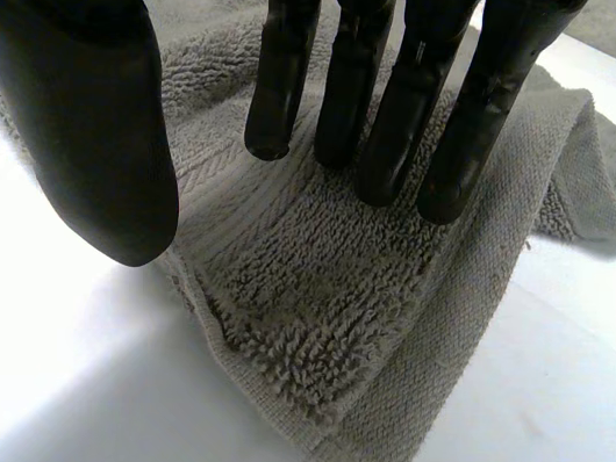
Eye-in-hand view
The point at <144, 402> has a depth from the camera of 0.11 meters.
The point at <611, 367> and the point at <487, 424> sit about 0.06 meters from each other.
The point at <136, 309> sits 0.13 meters from the camera.
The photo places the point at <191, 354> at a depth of 0.12 meters.
